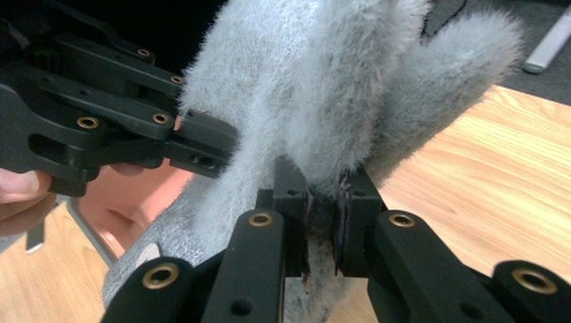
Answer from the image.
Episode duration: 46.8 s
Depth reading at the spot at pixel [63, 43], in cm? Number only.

11.6

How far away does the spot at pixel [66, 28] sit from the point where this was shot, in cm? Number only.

12.7

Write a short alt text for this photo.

Two black mechanical grippers handle a fluffy grey plush item over a wooden table.

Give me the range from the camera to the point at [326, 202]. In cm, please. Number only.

9.3

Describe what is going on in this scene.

Black gripper jaws with brass-coloured fittings are closed around part of a fuzzy grey plush item above a wooden surface. A second black gripper reaches in from the left, with a person's fingers visible beside it.

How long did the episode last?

46.8 s

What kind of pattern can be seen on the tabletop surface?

Wood grain

